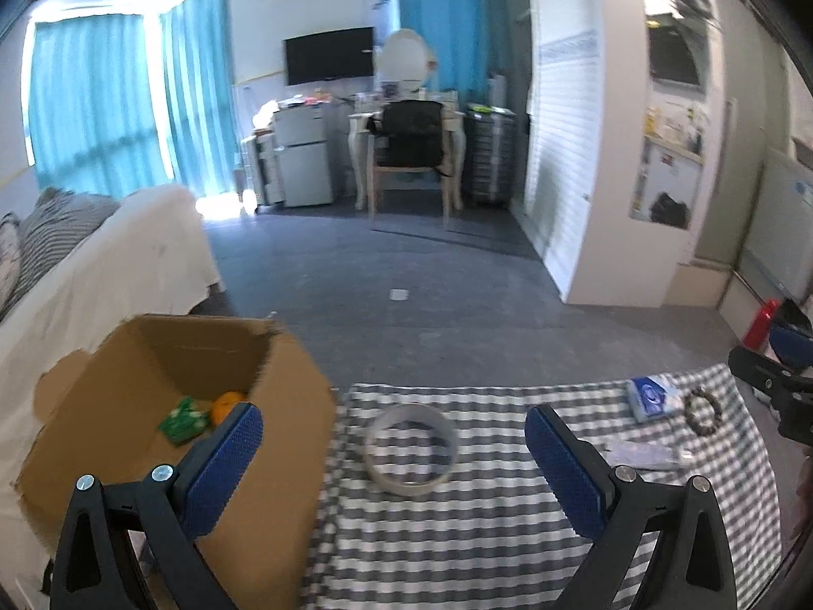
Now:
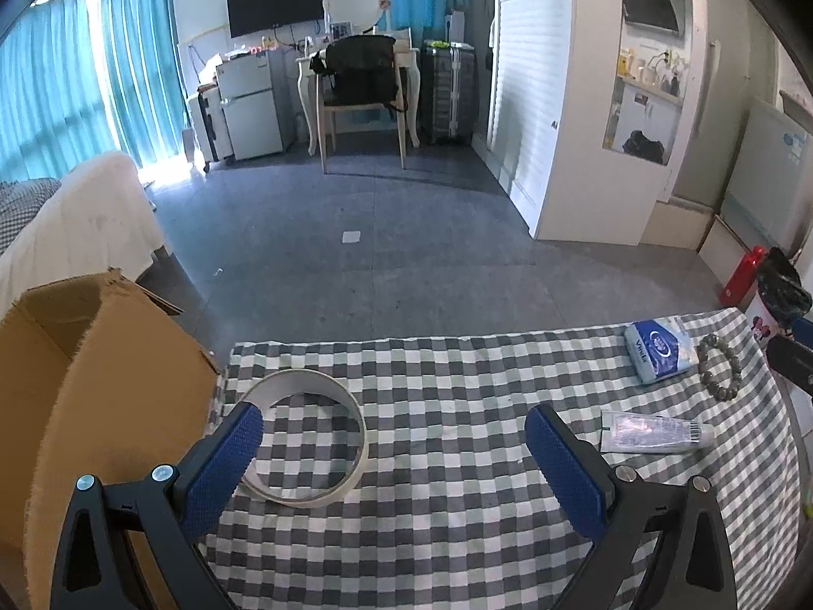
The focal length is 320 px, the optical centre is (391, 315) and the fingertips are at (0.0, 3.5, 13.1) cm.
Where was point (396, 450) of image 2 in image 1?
[473, 457]
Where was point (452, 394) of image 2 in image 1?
[508, 425]
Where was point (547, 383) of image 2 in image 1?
[569, 419]
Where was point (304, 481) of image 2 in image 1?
[409, 478]
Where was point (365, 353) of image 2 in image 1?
[452, 396]
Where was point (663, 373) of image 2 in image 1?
[653, 415]
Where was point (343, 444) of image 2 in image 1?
[438, 454]
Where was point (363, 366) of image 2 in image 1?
[450, 404]
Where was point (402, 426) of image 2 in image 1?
[477, 443]
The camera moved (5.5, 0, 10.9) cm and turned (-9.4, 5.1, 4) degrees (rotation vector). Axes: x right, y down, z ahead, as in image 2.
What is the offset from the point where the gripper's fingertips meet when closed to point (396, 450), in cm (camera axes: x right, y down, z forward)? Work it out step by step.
Same point in image 1: (473, 457)
Lens distortion: too large to triangulate
Depth by eye: about 18.3 cm
Right of the camera: about 0.3 cm
Down from the camera: about 8.2 cm
Offset = (right, down, depth) - fingertips = (0.3, 8.2, 18.3) - (0.0, 3.5, 13.1) = (0.3, 4.7, 5.2) cm
Between the fingers? no
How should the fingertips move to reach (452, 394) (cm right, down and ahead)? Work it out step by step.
Same point in image 1: (508, 425)
Lens distortion: too large to triangulate
Depth by eye: about 20.7 cm
Right of the camera: about 4.1 cm
Down from the camera: about 5.3 cm
Offset = (right, down, depth) - fingertips = (4.1, 5.3, 20.7) - (0.0, 3.5, 13.1) = (4.1, 1.8, 7.6) cm
Between the fingers? no
